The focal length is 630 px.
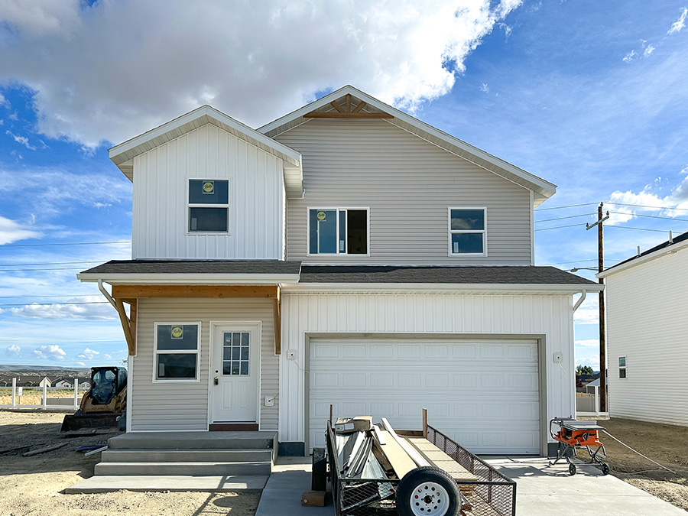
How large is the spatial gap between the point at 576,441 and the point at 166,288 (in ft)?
25.0

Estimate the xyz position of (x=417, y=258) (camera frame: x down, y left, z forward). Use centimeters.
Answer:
(0, -163, 1407)

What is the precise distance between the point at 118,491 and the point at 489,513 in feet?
18.3

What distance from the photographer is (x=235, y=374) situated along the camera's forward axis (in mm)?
12398

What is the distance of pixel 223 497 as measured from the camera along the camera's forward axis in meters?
8.95

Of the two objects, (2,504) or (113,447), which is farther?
(113,447)

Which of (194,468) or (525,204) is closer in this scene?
(194,468)

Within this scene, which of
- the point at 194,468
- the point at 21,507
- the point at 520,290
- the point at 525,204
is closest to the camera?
the point at 21,507

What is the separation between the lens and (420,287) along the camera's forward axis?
1209cm

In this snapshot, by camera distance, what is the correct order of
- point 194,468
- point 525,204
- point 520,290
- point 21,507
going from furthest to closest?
point 525,204
point 520,290
point 194,468
point 21,507

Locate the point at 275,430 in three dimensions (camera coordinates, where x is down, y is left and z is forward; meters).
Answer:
(3.30, 1.31, 12.03)

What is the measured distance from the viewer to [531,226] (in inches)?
561

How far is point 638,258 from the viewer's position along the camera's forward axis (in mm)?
20578

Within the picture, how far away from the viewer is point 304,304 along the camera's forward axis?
1239 centimetres

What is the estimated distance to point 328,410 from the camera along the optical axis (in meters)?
12.2

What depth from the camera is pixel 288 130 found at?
1442 centimetres

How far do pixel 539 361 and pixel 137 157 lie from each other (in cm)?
890

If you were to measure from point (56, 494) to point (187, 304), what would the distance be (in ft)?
14.1

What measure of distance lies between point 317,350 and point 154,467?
372 centimetres

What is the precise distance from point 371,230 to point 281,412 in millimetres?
4477

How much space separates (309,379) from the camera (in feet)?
40.7

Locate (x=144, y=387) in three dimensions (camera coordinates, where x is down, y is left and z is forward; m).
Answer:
(2.51, 3.84, 12.17)
